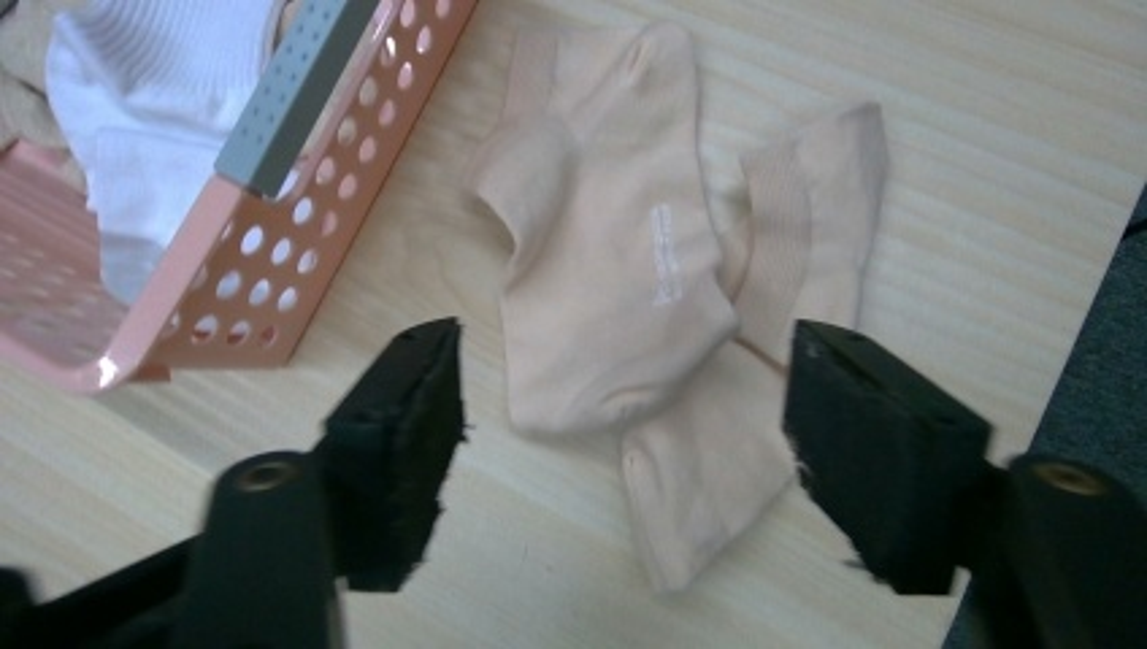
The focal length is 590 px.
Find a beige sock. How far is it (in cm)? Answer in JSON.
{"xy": [707, 455], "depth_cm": 20.2}
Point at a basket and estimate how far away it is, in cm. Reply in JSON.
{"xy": [220, 315], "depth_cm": 17.4}
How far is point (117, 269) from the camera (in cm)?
22.2
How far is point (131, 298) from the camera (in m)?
0.216
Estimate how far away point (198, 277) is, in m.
0.146
